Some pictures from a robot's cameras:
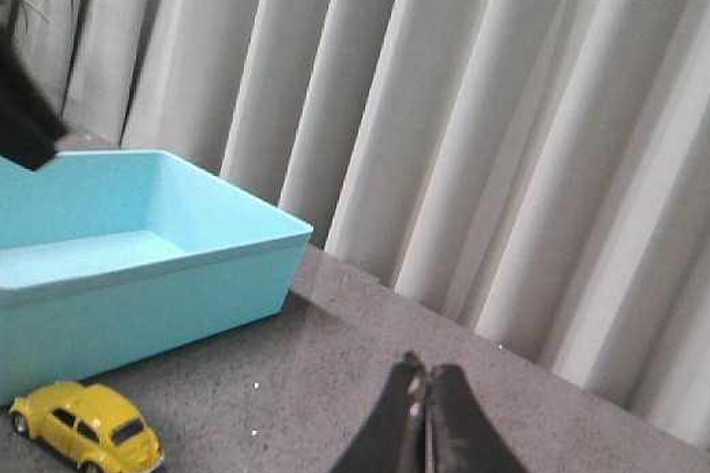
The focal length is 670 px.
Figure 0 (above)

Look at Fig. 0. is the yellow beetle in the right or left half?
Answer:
left
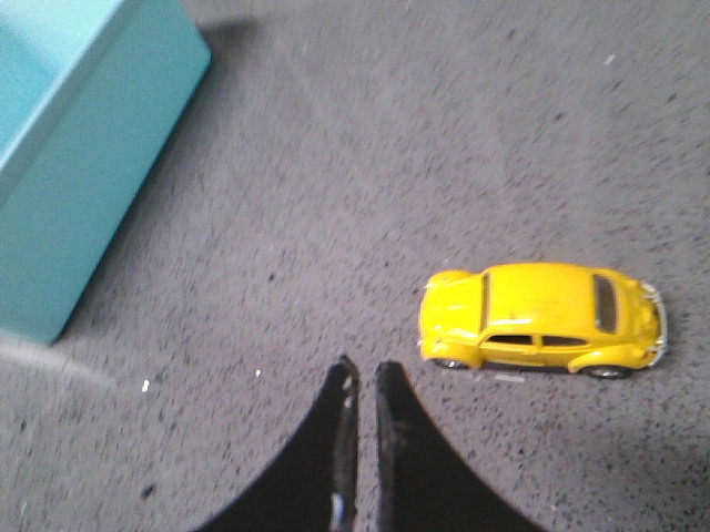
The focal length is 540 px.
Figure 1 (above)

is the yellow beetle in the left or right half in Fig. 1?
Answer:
right
